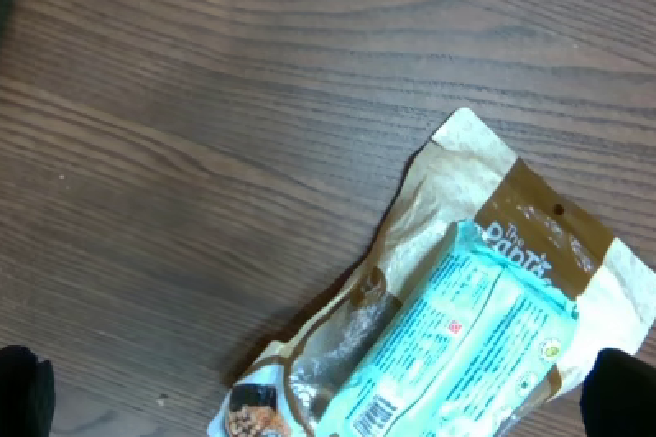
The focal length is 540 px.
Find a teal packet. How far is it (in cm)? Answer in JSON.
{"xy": [471, 345], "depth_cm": 25.2}
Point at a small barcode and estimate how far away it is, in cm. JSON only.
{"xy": [375, 416], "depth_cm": 25.6}
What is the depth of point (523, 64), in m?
0.298
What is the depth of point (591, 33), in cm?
29.7
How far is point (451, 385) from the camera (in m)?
0.251
